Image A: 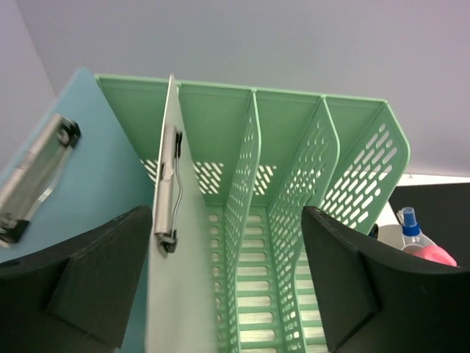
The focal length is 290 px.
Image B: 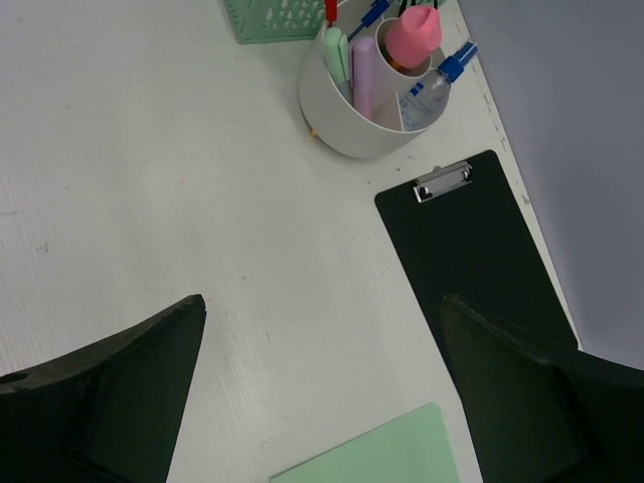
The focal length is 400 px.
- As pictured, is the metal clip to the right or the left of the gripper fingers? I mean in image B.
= right
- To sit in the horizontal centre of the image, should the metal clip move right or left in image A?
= right
